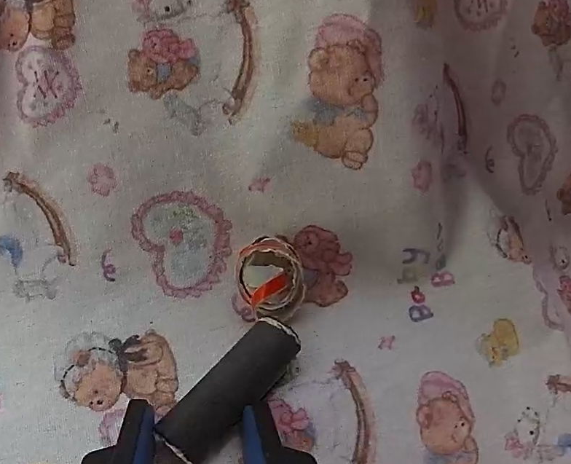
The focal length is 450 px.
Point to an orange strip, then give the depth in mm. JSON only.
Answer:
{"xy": [270, 286], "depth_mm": 140}

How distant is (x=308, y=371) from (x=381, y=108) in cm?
8.6

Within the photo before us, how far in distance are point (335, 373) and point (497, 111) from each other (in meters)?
0.12

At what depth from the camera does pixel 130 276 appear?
14.2 centimetres

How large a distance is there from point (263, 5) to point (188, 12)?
0.02m

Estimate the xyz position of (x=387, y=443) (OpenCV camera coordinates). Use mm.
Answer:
(34, 64, 127)

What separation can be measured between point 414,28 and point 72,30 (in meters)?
0.11

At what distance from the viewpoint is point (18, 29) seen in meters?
0.12

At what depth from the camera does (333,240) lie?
0.511ft

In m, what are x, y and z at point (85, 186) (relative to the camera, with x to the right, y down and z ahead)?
(-0.066, -0.017, 0.139)

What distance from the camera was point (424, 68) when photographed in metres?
0.14

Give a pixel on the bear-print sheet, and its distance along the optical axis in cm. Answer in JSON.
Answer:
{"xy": [197, 31], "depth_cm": 13.3}

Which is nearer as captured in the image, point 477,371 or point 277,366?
point 277,366

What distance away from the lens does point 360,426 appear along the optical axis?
12.9 centimetres

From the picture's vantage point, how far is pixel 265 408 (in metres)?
0.12

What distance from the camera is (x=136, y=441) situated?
0.09m

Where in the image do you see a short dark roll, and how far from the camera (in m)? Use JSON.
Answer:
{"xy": [234, 388], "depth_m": 0.117}

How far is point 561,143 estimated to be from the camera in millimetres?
181

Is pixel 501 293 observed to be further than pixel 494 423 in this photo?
Yes
